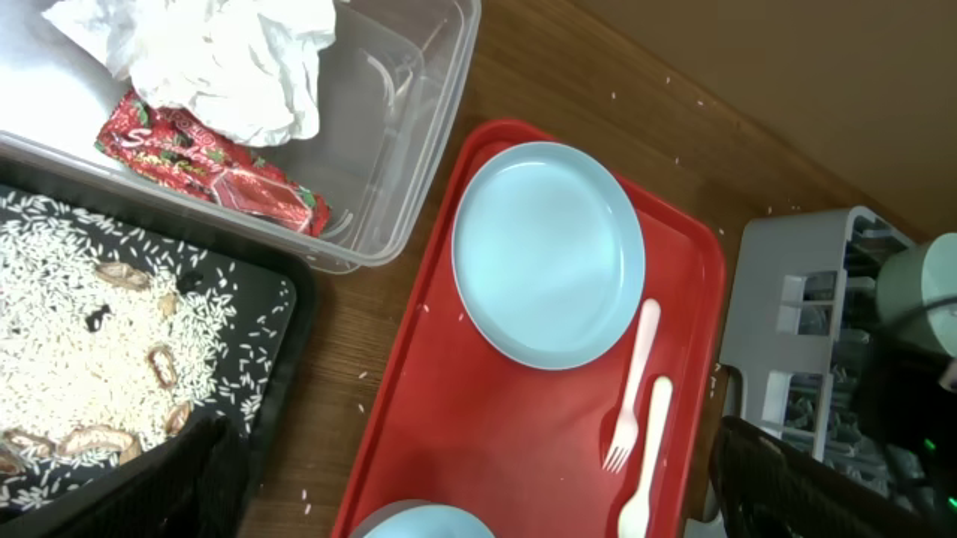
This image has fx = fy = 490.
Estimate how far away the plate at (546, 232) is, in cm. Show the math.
Real size ~ 18.3 cm
Edges: (532, 144), (564, 368)
Apparent size = sqrt((564 - 532)**2 + (368 - 144)**2) = 226 px
Depth = focal length * real size / apparent size = 490 * 18.3 / 226 = 39.7 cm
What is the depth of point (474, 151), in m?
0.389
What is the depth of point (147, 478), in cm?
6.9
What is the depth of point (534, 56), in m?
0.427
